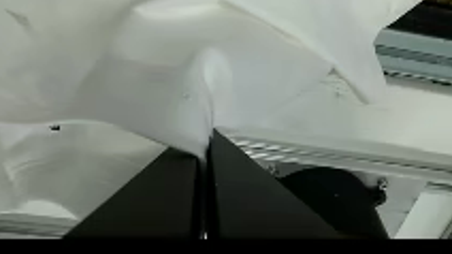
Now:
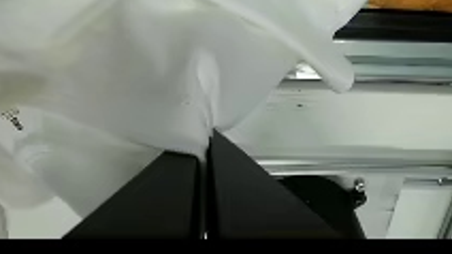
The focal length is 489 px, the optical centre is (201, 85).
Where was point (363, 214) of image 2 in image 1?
[383, 213]
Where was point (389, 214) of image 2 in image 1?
[403, 216]
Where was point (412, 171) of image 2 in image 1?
[435, 176]
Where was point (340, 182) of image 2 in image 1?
[364, 179]
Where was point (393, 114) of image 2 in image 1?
[428, 115]
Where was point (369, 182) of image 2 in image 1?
[392, 183]
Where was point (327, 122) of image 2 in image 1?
[361, 116]
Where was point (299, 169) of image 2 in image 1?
[324, 161]
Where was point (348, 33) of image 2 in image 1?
[404, 24]
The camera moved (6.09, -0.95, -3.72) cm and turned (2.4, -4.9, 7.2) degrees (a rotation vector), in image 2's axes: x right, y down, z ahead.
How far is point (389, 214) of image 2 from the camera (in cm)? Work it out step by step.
Match in image 1: (403, 216)
Lens distortion: small
Corrected for the turn = (403, 216) rotated by (-2.4, 4.9, -7.2) degrees = (474, 214)
Disparity in x = 474 − 389 = 85 px
Pixels from centre = 474 − 201 = 273 px
Depth = (focal length × move right − pixels from centre × move ahead) / disparity = (489 × 6.09 − 273 × (-3.72)) / 85 = (2978.01 − (-1015.56)) / 85 = 3993.57 / 85 = 47.0 cm
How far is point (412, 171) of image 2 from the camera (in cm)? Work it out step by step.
Match in image 1: (435, 176)
Lens distortion: small
Corrected for the turn = (435, 176) rotated by (-2.4, 4.9, -7.2) degrees = (502, 168)
Disparity in x = 502 − 412 = 90 px
Pixels from centre = 502 − 201 = 301 px
Depth = (focal length × move right − pixels from centre × move ahead) / disparity = (489 × 6.09 − 301 × (-3.72)) / 90 = (2978.01 − (-1119.72)) / 90 = 4097.73 / 90 = 45.5 cm
